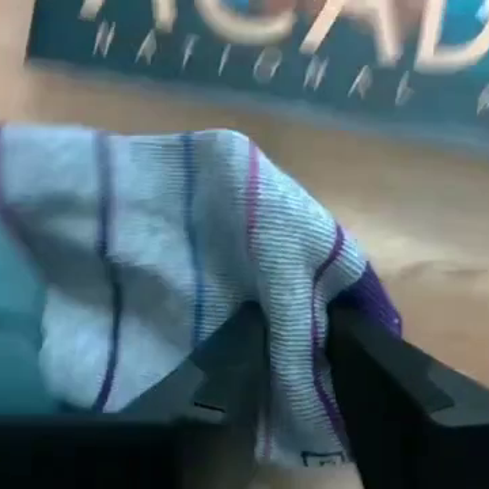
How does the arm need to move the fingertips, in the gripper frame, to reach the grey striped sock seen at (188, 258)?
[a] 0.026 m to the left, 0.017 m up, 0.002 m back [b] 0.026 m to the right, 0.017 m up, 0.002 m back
[a]
